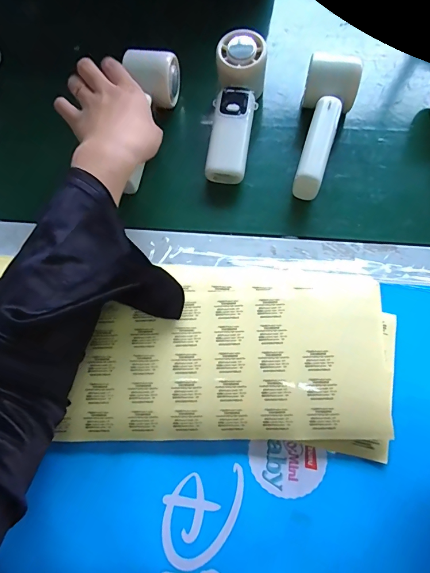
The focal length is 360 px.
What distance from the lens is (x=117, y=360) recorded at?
1.014 feet

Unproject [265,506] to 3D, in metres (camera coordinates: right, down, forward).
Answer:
(0.041, 0.175, 0.285)

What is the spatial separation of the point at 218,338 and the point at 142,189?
0.21m

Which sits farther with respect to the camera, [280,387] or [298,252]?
[298,252]

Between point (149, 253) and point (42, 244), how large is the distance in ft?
0.38

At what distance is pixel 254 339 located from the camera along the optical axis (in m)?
0.30

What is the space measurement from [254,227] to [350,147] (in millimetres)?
149

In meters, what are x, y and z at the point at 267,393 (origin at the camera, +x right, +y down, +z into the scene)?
(0.043, 0.088, 0.293)

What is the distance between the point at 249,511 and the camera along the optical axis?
284 mm

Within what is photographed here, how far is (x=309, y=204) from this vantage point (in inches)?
15.14

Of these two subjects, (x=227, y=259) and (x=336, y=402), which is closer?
(x=336, y=402)

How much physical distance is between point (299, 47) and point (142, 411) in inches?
18.76

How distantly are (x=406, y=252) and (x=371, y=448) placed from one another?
0.623 feet

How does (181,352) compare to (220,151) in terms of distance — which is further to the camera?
(220,151)

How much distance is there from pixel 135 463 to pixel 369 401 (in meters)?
0.20

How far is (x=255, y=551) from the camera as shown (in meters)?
0.28

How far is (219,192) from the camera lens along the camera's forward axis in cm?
40.1

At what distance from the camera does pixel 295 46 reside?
0.46m

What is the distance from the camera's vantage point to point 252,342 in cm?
30.4

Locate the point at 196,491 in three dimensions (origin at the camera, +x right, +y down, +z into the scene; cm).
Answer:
(-1.5, 16.7, 29.0)

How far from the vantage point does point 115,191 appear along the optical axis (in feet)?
0.98
